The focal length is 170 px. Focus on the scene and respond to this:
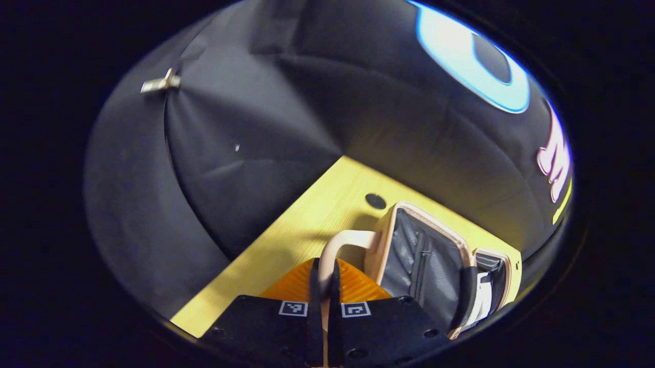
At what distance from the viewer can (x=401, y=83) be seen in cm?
23.1

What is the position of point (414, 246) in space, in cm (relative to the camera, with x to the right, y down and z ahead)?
(14.7, 11.7, 24.6)

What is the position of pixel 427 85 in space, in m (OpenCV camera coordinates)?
(0.178, -0.215, 0.208)

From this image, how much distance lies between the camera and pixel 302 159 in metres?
0.458

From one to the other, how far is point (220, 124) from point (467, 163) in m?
0.586

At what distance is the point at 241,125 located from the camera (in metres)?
0.326

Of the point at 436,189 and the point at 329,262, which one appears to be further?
the point at 436,189

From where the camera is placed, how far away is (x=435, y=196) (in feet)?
1.355

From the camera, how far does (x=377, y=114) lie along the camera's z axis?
316mm

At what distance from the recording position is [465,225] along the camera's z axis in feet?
1.286

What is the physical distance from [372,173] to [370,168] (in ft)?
0.064

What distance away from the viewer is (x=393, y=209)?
0.239 meters

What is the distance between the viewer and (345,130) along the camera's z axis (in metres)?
0.392

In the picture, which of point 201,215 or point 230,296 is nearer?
point 230,296

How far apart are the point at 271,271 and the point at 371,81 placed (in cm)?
41.7

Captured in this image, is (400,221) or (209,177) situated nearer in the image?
(400,221)

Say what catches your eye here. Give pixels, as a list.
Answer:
- lid handle [351,238]

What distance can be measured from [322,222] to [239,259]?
0.166 m
